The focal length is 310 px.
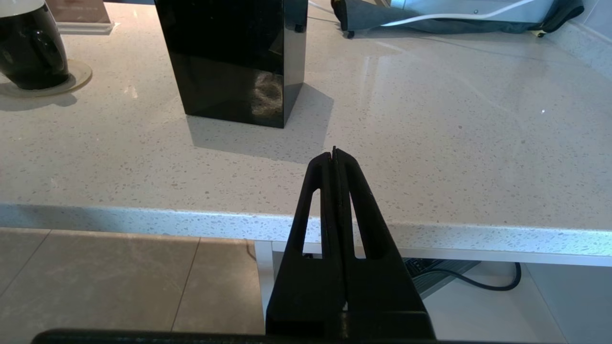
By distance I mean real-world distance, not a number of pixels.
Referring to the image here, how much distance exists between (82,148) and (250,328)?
2.840 ft

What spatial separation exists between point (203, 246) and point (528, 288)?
3.896 ft

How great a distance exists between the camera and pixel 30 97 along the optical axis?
0.405 m

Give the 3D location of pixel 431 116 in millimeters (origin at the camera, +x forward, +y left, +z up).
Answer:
(413, -165, 75)

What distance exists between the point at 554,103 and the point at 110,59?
0.693 meters

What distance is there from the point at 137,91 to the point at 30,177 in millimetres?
175

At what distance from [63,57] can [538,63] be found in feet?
2.540

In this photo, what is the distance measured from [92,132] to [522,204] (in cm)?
47.6

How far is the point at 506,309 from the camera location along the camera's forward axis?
40.21 inches

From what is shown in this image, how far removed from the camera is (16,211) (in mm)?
283

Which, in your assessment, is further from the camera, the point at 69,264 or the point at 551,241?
the point at 69,264

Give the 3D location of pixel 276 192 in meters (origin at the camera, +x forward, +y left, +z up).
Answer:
(0.302, 0.031, -0.019)

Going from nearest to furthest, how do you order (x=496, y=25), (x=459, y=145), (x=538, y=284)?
(x=459, y=145) → (x=496, y=25) → (x=538, y=284)

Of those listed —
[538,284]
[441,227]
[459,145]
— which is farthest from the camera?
[538,284]

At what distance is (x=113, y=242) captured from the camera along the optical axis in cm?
119.0

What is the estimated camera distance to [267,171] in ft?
1.058

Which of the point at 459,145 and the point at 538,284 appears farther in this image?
the point at 538,284

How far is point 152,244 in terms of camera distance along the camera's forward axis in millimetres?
1196

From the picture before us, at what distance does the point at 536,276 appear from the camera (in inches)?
42.00

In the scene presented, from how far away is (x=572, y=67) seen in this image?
0.563 m

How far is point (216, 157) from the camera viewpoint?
1.100 ft

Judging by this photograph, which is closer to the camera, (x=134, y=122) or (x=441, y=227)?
(x=441, y=227)

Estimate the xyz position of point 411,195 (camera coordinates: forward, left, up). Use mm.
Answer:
(311, -104, -22)
